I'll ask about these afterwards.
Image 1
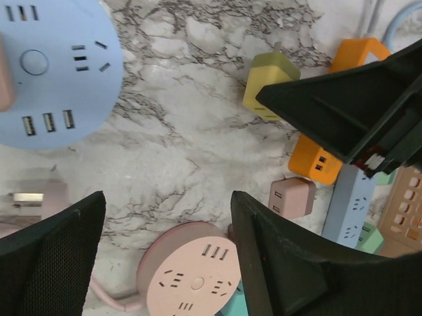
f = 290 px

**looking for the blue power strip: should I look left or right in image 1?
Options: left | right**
right

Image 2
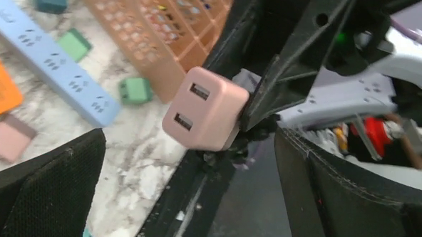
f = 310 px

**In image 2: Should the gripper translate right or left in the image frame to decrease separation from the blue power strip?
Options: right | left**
left

